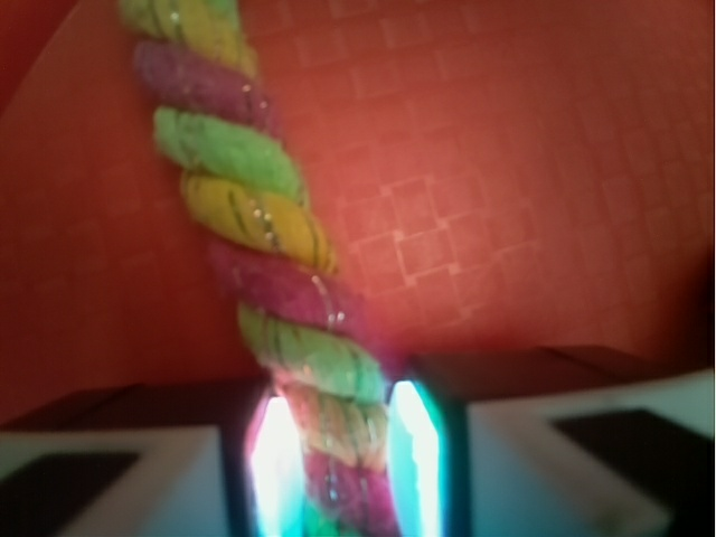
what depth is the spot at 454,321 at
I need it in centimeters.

6.5 centimeters

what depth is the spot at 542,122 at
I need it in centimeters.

6.8 centimeters

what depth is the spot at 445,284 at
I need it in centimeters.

6.5 centimeters

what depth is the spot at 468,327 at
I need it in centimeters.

6.6 centimeters

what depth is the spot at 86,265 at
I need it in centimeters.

5.8 centimeters

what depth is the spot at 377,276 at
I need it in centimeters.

6.4 centimeters

